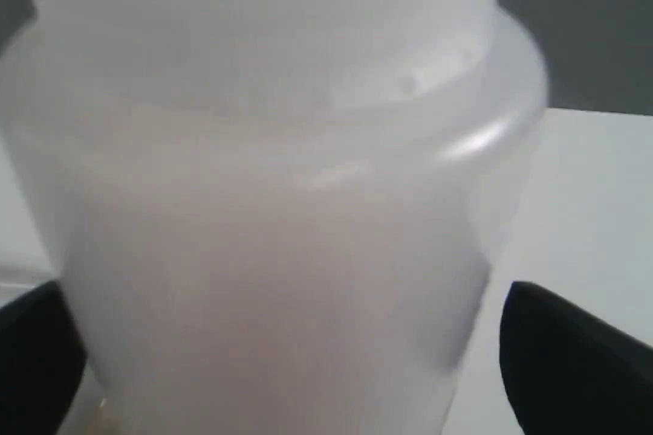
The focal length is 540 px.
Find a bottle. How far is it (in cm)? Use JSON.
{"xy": [274, 241], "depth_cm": 22.9}
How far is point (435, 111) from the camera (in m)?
0.33
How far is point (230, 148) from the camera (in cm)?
26.5
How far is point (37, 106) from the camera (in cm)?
31.5
